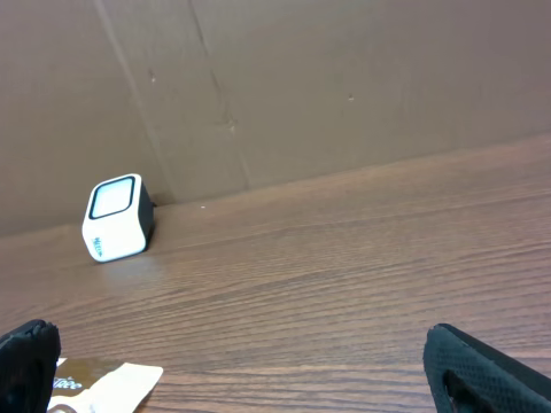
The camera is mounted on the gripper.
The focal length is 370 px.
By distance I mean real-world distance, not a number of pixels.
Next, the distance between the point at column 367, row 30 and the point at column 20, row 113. 614mm
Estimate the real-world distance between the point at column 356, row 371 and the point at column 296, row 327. 71mm
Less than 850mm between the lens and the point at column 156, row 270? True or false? True
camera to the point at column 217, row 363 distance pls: 330mm
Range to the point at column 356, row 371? 292mm
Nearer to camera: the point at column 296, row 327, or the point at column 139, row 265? The point at column 296, row 327
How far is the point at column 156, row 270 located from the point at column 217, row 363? 209mm
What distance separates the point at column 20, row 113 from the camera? 646mm
